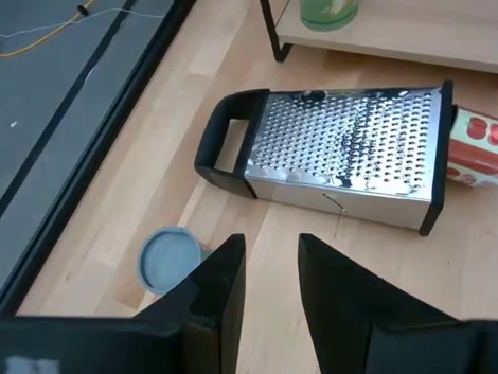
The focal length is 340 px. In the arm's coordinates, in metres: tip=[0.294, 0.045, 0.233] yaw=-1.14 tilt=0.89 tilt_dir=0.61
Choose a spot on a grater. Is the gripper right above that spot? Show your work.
Grater: pixel (342, 155)
Where the gripper would land: (305, 335)
Offset right in the picture ~ 0.050 m
Offset up in the picture ~ 0.140 m
Picture right, in the arm's axes = (cos(yaw), sin(yaw)) = (cos(-1.14), sin(-1.14)) = (0.418, -0.909)
Picture up, in the arm's axes = (-sin(yaw), cos(yaw)) = (0.909, 0.418)
Move = offset right * picture right + offset up * picture up = 0.050 * (0.418, -0.909) + 0.140 * (0.909, 0.418) = (0.148, 0.013) m
Target = tip + move = (0.294, 0.045) + (0.148, 0.013) = (0.442, 0.058) m
Distance to move = sqrt(0.148**2 + 0.013**2) = 0.149 m
Lined up (within 0.02 m)? 0.149 >= 0.02, so no
